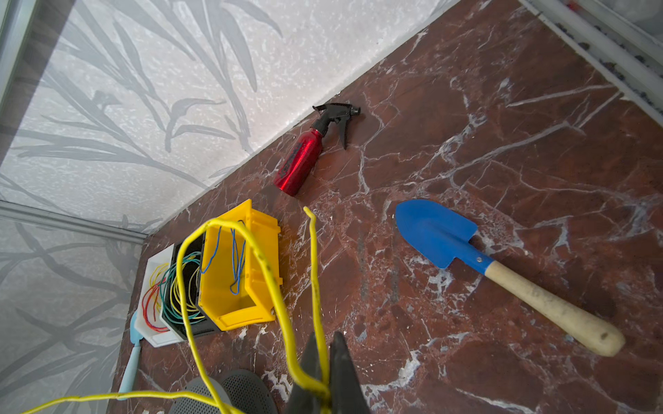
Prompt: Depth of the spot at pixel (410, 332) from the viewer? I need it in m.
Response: Looks like 0.267 m.

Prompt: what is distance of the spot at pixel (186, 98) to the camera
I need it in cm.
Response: 48.2 cm.

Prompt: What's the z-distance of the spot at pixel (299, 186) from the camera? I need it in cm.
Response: The camera is 43.4 cm from the spot at pixel (299, 186).

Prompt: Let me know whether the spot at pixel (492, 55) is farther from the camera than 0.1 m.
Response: Yes

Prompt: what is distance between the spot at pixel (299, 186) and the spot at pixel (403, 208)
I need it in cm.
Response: The distance is about 19.7 cm.

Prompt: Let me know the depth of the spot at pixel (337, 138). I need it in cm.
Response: The depth is 43.0 cm.

